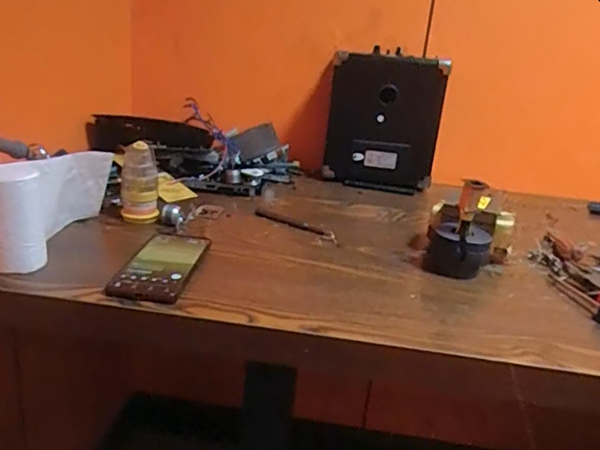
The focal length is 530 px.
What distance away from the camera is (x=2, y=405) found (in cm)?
69.0

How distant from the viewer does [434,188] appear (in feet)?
3.19

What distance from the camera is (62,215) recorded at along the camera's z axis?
67.9 cm

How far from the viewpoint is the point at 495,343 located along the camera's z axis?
1.648ft

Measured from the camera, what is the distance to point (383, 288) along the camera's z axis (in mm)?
593

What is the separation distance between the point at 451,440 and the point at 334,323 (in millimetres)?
903

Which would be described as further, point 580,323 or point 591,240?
point 591,240

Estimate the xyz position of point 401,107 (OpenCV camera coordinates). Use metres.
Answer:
(0.173, -0.202, 0.912)

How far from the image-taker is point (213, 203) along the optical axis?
831 mm

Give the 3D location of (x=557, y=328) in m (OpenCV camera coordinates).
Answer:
(0.260, 0.105, 0.549)

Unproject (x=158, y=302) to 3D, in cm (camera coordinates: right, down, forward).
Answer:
(-14.2, 7.7, 52.1)

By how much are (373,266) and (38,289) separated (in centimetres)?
37.9

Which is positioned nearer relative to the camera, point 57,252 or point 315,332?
point 315,332

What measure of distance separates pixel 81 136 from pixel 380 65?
562 millimetres

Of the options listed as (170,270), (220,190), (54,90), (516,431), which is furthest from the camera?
(516,431)

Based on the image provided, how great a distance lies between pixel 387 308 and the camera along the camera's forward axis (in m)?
0.55

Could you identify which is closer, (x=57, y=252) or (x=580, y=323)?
(x=580, y=323)

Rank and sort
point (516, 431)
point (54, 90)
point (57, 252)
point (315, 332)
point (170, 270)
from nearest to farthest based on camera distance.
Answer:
point (315, 332), point (170, 270), point (57, 252), point (54, 90), point (516, 431)

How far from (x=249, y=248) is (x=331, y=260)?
10.6 cm

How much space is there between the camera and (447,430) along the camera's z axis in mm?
1237

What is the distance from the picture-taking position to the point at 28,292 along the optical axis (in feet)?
1.73

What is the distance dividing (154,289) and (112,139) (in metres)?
0.56

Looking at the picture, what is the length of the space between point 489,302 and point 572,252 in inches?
7.86
